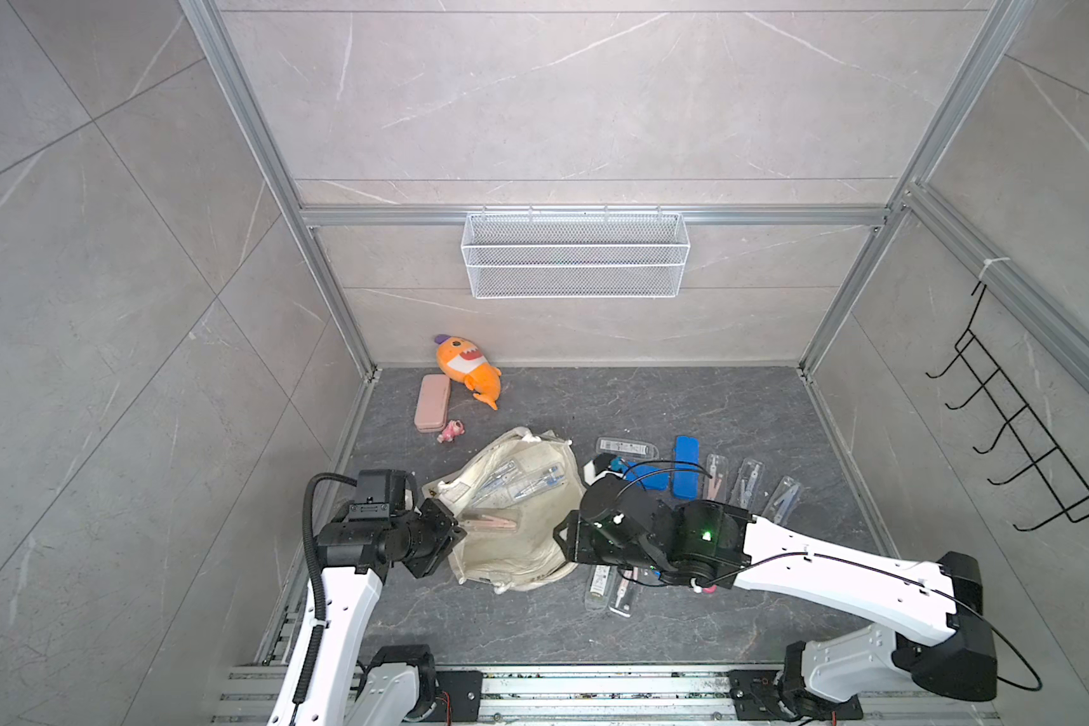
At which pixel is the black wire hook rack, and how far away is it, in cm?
(1076, 500), 59.0 cm
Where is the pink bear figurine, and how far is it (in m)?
(453, 429), 1.072 m
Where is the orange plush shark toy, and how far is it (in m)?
(461, 361), 1.129 m
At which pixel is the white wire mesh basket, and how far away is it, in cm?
(569, 260), 90.1 cm
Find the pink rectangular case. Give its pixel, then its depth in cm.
(432, 402), 112.6 cm
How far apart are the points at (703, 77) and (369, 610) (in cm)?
91.8
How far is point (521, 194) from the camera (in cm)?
91.5
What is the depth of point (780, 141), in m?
0.844
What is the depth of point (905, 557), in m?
0.949
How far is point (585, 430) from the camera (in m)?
1.102
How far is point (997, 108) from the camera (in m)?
0.742
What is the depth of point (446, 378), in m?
1.165
